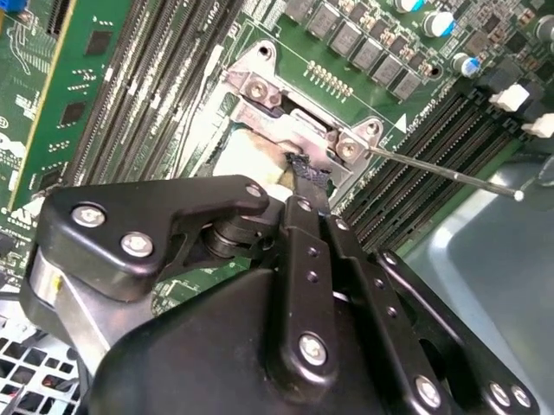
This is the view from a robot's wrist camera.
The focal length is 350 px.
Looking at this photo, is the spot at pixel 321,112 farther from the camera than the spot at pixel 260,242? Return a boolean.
true
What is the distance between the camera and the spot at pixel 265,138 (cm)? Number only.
14.5
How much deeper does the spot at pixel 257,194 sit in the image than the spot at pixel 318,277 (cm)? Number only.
2.7
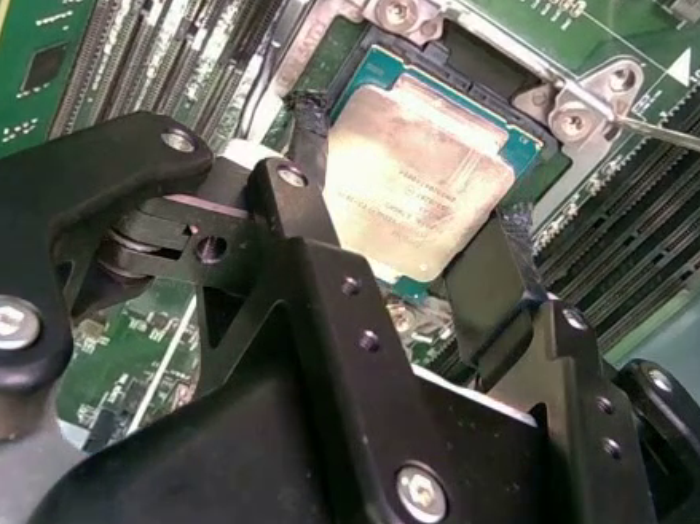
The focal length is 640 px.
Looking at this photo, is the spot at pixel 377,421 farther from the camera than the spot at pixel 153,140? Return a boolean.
false
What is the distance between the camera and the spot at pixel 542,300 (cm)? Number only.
12.8
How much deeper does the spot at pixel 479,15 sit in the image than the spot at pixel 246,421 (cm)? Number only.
6.2
